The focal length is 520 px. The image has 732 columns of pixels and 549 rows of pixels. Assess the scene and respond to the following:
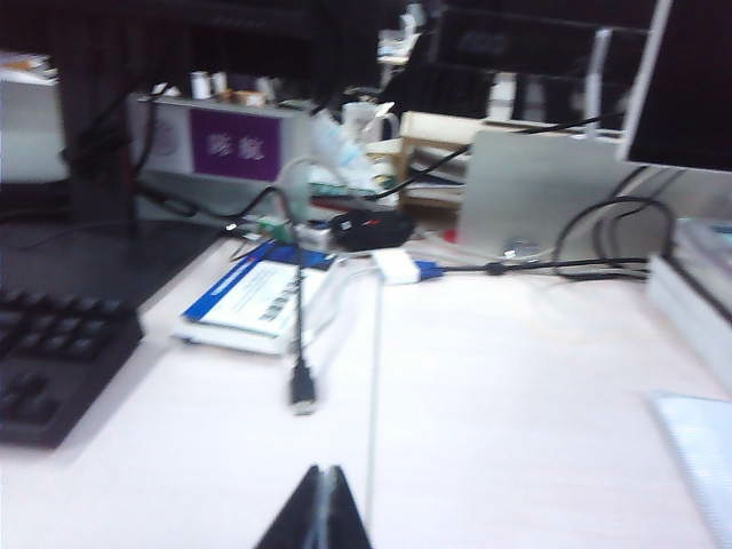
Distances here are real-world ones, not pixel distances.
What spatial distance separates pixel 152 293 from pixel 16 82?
319 mm

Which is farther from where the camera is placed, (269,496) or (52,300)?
(52,300)

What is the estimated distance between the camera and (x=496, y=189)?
0.653 metres

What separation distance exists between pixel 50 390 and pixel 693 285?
58.9cm

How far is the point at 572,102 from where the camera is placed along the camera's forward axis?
794 mm

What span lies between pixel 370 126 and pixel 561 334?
1.949 ft

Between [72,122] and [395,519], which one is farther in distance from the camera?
[72,122]

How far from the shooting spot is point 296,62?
0.656m

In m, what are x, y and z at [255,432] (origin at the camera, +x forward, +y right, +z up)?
(0.366, -0.084, -0.111)

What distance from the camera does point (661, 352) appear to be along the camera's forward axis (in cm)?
51.0

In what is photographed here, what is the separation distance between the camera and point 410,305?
0.548 meters

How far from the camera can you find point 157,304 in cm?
50.6

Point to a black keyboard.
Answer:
(53, 360)

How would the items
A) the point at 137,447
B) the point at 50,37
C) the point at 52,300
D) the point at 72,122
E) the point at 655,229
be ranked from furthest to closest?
the point at 655,229 → the point at 72,122 → the point at 50,37 → the point at 52,300 → the point at 137,447

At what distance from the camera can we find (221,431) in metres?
0.364

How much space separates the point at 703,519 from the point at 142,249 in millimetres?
566

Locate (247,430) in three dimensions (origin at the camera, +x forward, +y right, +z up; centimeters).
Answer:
(36.8, -9.0, -10.9)

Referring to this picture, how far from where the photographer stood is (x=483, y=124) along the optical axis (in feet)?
2.706
